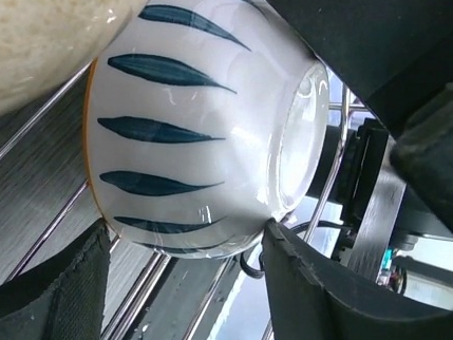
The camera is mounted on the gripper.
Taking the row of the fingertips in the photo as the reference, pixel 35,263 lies below it.
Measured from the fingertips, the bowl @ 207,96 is 5.7 cm away.
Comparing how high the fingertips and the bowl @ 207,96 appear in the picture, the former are lower.
